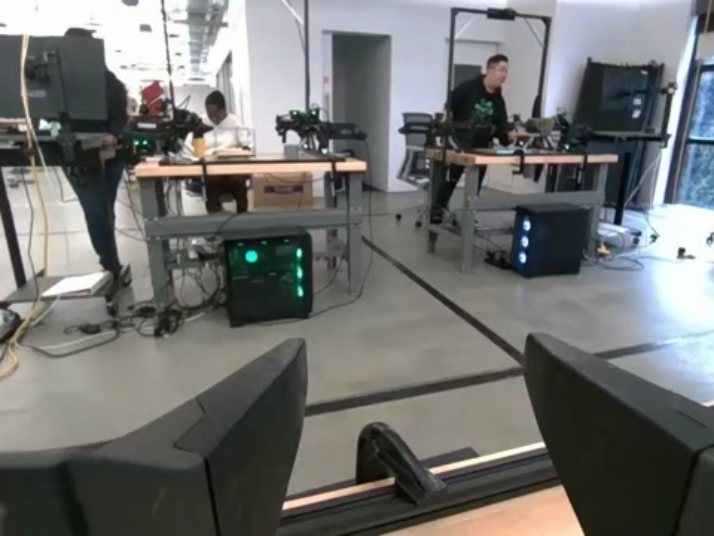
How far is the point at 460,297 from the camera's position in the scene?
9.911 ft

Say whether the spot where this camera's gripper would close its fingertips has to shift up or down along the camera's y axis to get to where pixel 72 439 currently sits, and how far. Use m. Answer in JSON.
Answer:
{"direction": "down", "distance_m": 0.599}

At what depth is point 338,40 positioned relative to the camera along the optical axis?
20.169 feet

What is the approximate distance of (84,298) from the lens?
2759mm

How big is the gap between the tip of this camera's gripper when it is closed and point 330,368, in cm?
214.7

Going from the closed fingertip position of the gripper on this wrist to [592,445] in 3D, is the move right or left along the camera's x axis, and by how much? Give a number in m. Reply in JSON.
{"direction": "right", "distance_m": 0.026}

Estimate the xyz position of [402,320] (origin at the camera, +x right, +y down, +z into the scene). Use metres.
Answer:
(0.255, 0.295, 2.690)

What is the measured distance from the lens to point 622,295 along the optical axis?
3004mm

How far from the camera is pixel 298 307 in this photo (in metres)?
2.766

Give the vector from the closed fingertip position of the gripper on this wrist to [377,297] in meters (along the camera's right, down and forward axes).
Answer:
(0.115, 0.162, 2.921)

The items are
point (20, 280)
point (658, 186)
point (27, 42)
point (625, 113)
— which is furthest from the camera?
point (658, 186)

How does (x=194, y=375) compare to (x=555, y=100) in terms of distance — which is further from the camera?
(x=555, y=100)

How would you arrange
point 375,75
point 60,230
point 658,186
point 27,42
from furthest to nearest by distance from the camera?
point 375,75 → point 658,186 → point 60,230 → point 27,42

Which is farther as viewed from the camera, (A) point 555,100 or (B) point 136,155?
(A) point 555,100

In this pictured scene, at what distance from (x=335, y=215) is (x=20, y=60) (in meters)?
1.768

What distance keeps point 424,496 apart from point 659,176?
587.6 cm

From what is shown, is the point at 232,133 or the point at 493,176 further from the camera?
the point at 493,176

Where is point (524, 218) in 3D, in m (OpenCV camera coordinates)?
(1.132, -0.336, 3.227)

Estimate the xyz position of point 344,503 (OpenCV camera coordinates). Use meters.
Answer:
(-0.008, 0.152, 0.308)

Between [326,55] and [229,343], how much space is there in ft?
14.522

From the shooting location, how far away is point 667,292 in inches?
120.41

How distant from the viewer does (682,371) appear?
7.028 feet

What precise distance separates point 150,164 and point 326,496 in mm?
2480

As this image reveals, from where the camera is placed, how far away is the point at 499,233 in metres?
3.703

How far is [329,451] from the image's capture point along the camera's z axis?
167.3 centimetres

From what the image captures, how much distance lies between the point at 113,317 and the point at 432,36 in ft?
15.835

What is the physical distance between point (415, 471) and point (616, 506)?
0.267 metres
